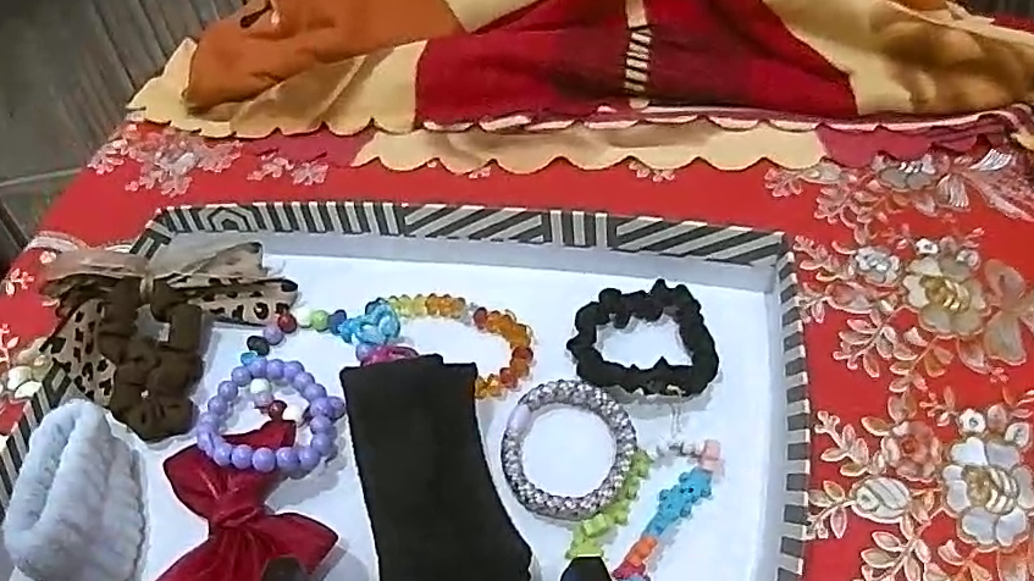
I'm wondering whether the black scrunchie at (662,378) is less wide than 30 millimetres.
no
